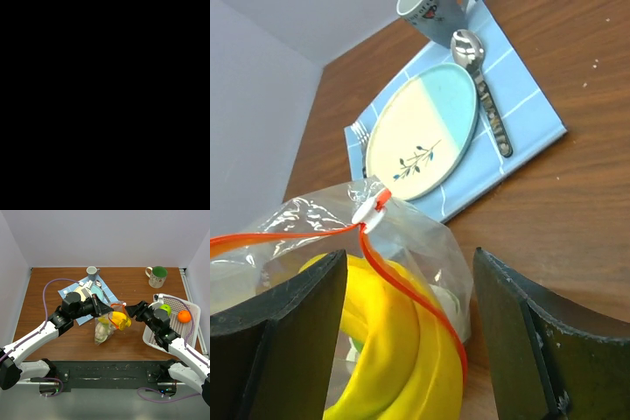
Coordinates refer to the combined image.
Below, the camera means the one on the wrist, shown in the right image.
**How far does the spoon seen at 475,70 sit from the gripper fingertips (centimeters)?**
The distance separating the spoon seen at 475,70 from the fingertips is 36.3 cm.

